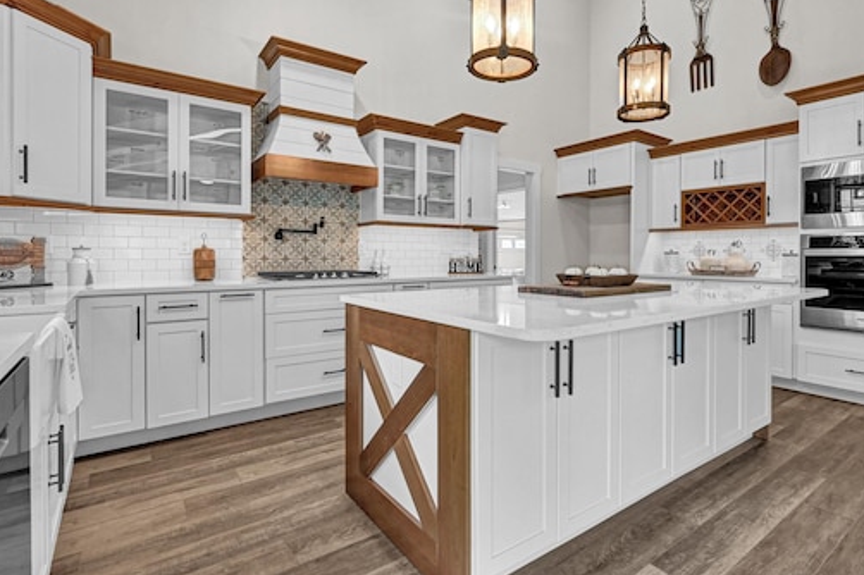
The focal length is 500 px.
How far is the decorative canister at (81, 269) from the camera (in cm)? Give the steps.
Edges: (78, 246), (80, 287)
Real size ≈ 24.6 cm
Size in pixels = sqrt((80 - 78)^2 + (287 - 246)^2) = 41 px
Distance from the camera = focal length * real size / size in pixels = 500 * 24.6 / 41 = 300.0 cm
